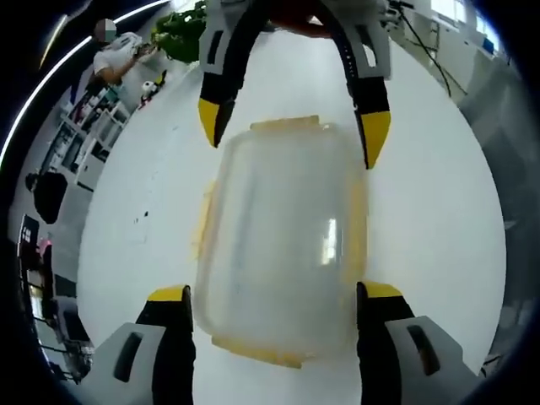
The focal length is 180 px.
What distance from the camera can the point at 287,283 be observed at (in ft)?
0.419

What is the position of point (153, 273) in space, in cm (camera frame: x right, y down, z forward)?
(-18.6, 10.8, 21.3)

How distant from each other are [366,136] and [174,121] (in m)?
0.443

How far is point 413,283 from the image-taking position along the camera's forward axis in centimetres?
12.3

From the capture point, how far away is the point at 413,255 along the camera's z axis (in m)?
0.133

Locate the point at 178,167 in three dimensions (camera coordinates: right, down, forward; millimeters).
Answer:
(-169, -63, 280)

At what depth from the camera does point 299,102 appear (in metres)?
0.251

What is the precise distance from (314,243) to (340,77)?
0.995 ft

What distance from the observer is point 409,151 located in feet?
0.558

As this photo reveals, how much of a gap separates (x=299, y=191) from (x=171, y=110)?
1.565ft

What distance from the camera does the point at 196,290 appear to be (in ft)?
0.595

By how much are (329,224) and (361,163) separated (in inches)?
3.71

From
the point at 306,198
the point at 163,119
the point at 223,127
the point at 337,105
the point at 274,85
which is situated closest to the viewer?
the point at 223,127

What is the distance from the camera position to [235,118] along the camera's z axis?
280mm

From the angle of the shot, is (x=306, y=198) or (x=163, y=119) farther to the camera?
(x=163, y=119)

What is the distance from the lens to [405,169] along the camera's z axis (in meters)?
0.165

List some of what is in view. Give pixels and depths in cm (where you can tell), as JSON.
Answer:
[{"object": "food container", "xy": [283, 252], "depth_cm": 13.9}, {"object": "person", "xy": [117, 55]}, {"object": "table", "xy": [440, 210]}]

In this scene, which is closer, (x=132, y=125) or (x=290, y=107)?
(x=290, y=107)
